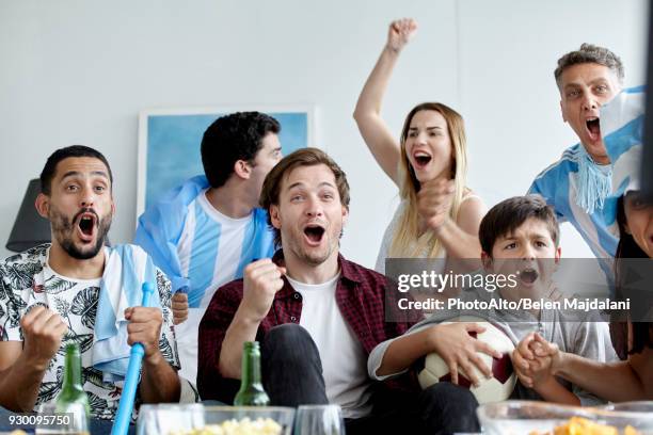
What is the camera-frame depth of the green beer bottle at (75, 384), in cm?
131.4
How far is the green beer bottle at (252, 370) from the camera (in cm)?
123.4
